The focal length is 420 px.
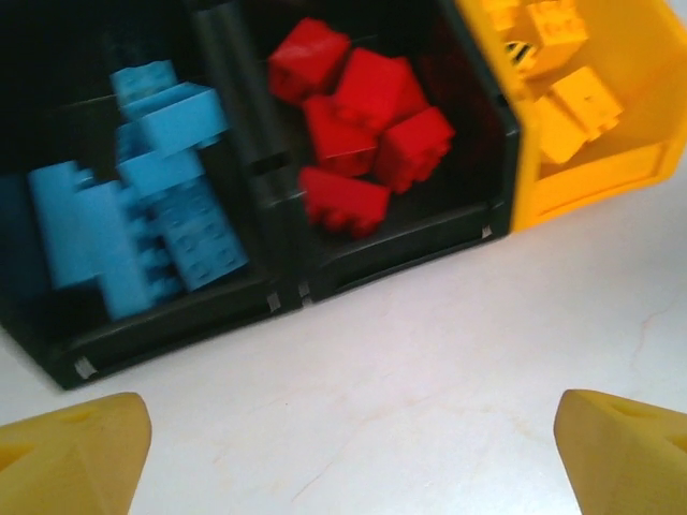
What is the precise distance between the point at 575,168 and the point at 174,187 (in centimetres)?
22.2

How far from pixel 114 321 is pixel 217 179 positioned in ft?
0.334

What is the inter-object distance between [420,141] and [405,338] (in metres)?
0.111

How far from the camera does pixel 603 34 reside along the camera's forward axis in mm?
264

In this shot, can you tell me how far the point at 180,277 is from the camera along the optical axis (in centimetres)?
22.3

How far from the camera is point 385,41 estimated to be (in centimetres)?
28.5

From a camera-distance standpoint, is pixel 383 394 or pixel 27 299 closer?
pixel 27 299

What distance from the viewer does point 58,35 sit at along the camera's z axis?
0.222m

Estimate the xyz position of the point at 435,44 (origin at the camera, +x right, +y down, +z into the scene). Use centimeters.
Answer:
(5.0, -11.7, 23.0)

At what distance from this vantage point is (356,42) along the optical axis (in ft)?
0.960

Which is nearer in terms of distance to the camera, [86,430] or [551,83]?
[86,430]

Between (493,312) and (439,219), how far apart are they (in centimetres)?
7.7

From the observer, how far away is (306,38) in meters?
0.250

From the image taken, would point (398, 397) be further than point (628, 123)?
No

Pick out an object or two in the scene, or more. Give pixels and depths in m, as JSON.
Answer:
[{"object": "containers", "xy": [397, 252], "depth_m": 0.219}]

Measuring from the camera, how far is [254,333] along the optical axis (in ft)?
0.778

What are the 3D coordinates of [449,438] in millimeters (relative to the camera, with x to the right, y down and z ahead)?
(59, 101, 234)

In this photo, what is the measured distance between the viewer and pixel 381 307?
249 mm
